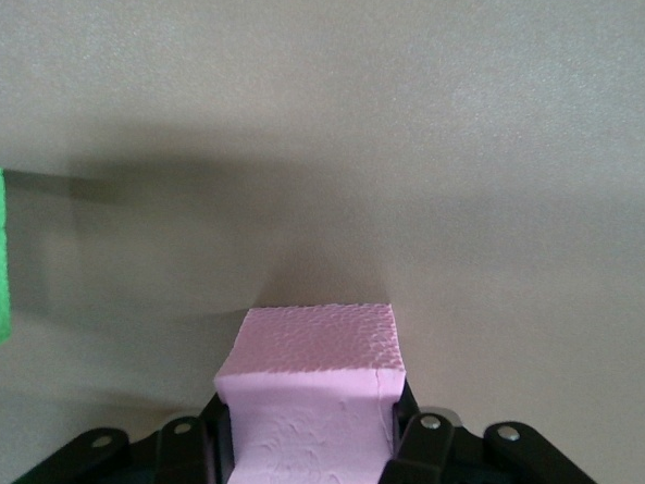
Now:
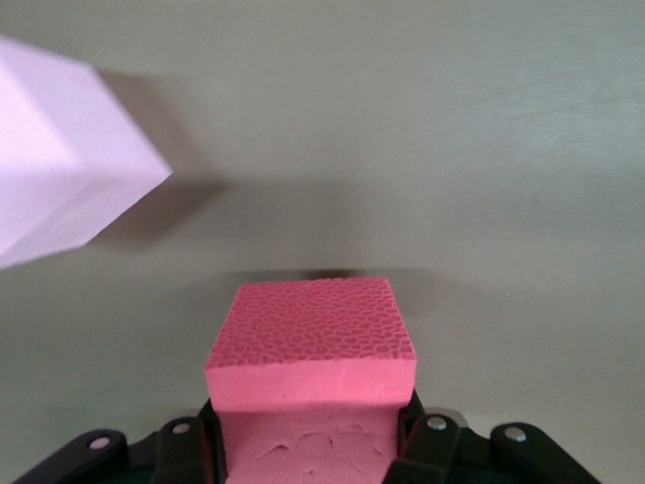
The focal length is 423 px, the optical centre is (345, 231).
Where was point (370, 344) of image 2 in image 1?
moved
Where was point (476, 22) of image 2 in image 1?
out of view
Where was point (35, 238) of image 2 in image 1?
out of view
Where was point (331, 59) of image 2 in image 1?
out of view
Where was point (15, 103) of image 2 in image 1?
out of view
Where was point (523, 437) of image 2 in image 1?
on the gripper
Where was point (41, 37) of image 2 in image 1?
out of view
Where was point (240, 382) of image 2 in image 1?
moved
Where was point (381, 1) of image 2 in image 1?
out of view
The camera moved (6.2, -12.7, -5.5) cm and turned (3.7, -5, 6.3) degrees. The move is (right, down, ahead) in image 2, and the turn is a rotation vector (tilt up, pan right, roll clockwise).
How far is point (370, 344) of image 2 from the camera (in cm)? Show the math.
In image 1: it moved, so can't triangulate
Estimated depth ≈ 12.7 cm
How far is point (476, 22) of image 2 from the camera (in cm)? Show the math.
In image 1: out of view, so can't triangulate
Estimated depth ≈ 18.3 cm
